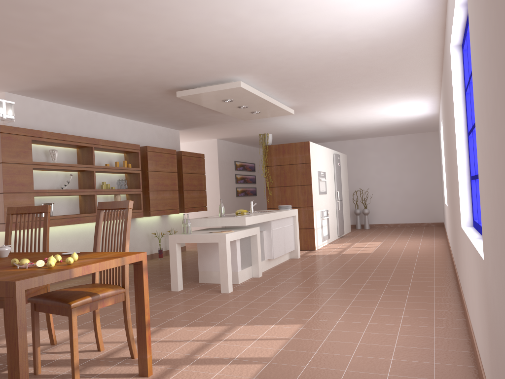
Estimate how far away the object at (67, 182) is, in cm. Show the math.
Opposite edges: (72, 174), (62, 189)
True span: about 24.7 cm
Span in pixels = sqrt((72 - 62)^2 + (189 - 174)^2) = 18 px
Focal length: about 440 px
Distance = focal length * true span / span in pixels = 440 * 24.7 / 18 = 603.8 cm
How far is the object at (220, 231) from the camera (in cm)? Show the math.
Opposite edges: (209, 233), (233, 231)
True span: about 28.7 cm
Span in pixels = sqrt((233 - 209)^2 + (233 - 231)^2) = 24 px
Distance = focal length * true span / span in pixels = 440 * 28.7 / 24 = 526.2 cm
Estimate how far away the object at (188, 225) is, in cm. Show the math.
Opposite edges: (188, 214), (188, 234)
True span: about 23.2 cm
Span in pixels = 234 - 214 = 20 px
Distance = focal length * true span / span in pixels = 440 * 23.2 / 20 = 510.4 cm
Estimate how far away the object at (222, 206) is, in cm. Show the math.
Opposite edges: (221, 198), (222, 216)
True span: about 23.1 cm
Span in pixels = sqrt((222 - 221)^2 + (216 - 198)^2) = 18 px
Distance = focal length * true span / span in pixels = 440 * 23.1 / 18 = 564.7 cm
